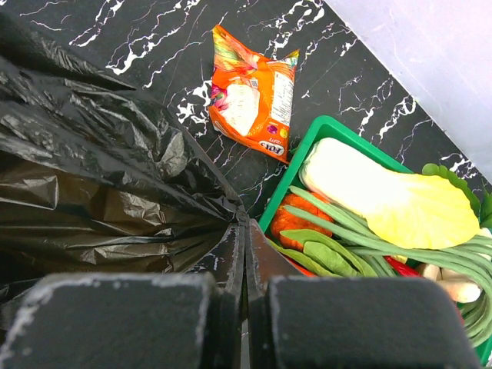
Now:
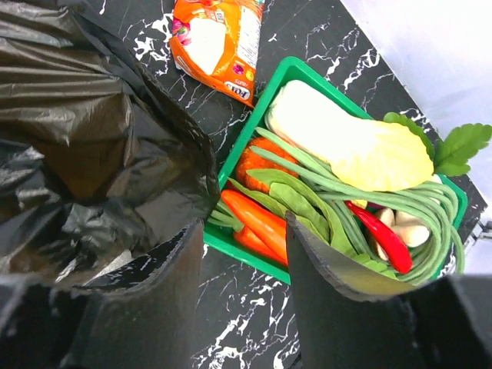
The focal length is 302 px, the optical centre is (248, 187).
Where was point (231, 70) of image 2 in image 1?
[265, 130]
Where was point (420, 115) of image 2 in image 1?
[464, 160]
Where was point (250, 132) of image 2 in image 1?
[284, 189]
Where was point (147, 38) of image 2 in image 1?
[189, 104]
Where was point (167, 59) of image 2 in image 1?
[206, 121]
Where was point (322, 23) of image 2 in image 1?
[355, 76]
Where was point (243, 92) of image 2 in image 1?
[277, 149]
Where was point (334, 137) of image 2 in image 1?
[369, 193]
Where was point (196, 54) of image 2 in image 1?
[232, 117]
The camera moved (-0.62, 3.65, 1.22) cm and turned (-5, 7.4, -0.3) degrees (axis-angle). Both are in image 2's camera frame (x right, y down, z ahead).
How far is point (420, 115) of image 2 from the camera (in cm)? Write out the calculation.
Match in image 1: (464, 160)
Lens distortion: small
Corrected for the turn = (464, 160) rotated by (5, -7.4, 0.3) degrees = (412, 137)
Parallax in y = 137 - 115 = 22 px
Pixels from centre = 137 - 187 = -50 px
Depth = (focal length * move down - pixels from centre * move ahead) / parallax = (302 * 3.65 - (-50) * 1.22) / 22 = (1102.3 - (-61)) / 22 = 1163.3 / 22 = 52.9 cm
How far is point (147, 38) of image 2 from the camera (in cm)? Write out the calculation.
Match in image 1: (189, 104)
Lens distortion: small
Corrected for the turn = (189, 104) rotated by (5, -7.4, 0.3) degrees = (145, 71)
Parallax in y = 71 - 38 = 33 px
Pixels from centre = 71 - 187 = -116 px
Depth = (focal length * move down - pixels from centre * move ahead) / parallax = (302 * 3.65 - (-116) * 1.22) / 33 = (1102.3 - (-141.52)) / 33 = 1243.82 / 33 = 37.7 cm
